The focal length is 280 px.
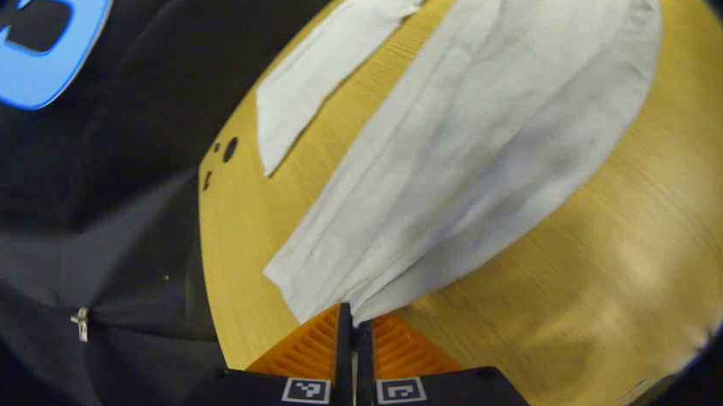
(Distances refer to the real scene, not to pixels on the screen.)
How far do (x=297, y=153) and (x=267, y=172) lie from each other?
55mm

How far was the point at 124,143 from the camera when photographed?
0.401 m

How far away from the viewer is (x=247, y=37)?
1.347 ft

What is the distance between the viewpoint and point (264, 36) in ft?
1.414

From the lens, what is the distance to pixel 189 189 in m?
0.606

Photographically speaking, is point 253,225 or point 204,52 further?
point 204,52

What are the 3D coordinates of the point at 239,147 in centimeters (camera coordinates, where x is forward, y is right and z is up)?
(42.7, -20.7, 10.4)

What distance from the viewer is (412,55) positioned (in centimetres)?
22.0

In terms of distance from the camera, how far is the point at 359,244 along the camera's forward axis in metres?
0.182

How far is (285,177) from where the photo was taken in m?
0.292

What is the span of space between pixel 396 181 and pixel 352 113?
0.114m

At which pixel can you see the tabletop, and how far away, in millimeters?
(227, 149), 468 millimeters

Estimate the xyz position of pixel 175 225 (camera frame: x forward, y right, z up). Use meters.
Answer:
(0.587, -0.470, -0.075)

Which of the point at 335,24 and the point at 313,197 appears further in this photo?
the point at 335,24

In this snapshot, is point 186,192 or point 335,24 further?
point 186,192

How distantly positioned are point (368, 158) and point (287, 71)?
30.5 cm

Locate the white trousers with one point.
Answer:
(495,117)

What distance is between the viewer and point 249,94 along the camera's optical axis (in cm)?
51.3

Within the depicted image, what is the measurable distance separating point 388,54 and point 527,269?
25.1 cm

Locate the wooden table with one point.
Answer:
[633,229]
